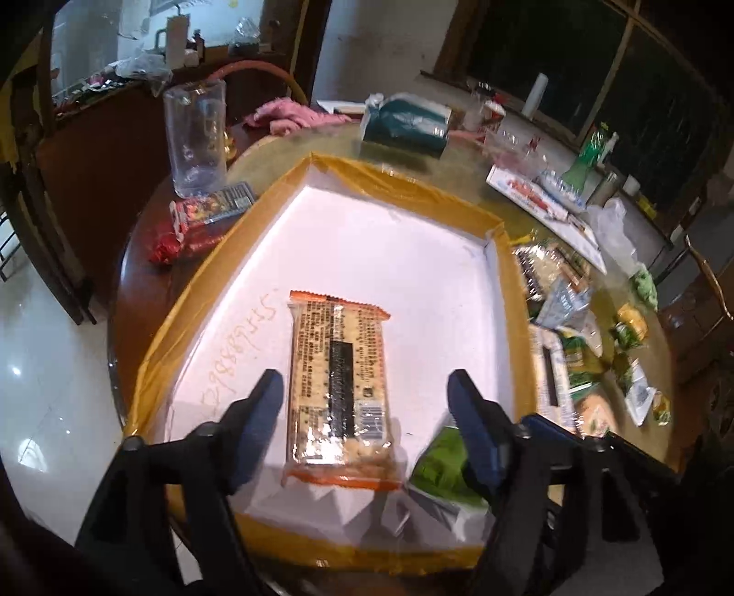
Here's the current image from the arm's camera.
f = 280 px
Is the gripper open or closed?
The gripper is open.
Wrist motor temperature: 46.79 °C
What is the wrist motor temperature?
The wrist motor temperature is 46.79 °C.
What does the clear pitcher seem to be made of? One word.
Plastic
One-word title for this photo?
Snacks
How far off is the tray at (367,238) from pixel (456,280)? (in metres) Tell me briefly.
About 0.091 m.
